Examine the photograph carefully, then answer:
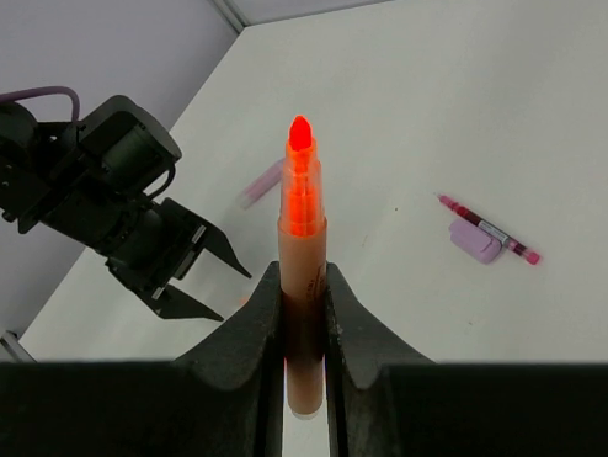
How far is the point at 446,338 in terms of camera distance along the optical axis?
15.44 inches

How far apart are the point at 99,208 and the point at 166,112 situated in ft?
1.951

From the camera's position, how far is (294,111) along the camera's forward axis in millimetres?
692

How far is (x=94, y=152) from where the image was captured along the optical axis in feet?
1.184

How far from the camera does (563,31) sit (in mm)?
499

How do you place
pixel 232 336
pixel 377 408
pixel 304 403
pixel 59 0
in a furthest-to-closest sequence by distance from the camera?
pixel 59 0 > pixel 304 403 > pixel 232 336 > pixel 377 408

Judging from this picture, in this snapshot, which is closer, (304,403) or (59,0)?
(304,403)

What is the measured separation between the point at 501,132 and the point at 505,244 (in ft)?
0.438

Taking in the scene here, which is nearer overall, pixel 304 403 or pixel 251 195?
pixel 304 403

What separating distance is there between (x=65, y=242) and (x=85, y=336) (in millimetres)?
245

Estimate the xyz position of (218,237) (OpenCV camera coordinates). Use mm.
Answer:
(-82, 8, 462)

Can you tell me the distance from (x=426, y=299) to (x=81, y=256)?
2.009 ft

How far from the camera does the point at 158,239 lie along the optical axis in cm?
44.2

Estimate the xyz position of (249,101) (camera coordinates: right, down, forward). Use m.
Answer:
(-0.090, -0.208, 0.781)

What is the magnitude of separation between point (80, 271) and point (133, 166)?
1.573 feet

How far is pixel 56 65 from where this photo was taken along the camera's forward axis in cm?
78.2

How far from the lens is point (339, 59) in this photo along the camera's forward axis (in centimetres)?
70.6

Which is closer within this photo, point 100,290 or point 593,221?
point 593,221

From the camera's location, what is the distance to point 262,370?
74 mm

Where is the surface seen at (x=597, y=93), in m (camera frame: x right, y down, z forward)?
(0.273, -0.126, 0.434)

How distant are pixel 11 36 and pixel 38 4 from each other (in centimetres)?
6.8

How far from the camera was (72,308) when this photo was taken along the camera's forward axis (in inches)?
28.92

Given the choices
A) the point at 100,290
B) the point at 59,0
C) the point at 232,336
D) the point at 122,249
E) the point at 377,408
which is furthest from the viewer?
the point at 59,0
